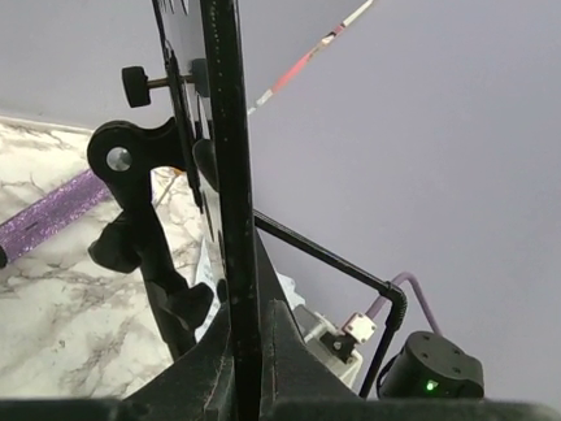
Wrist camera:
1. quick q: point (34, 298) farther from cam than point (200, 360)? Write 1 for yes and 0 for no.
1
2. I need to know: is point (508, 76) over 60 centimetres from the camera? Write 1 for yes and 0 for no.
1
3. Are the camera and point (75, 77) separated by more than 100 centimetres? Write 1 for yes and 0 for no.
0
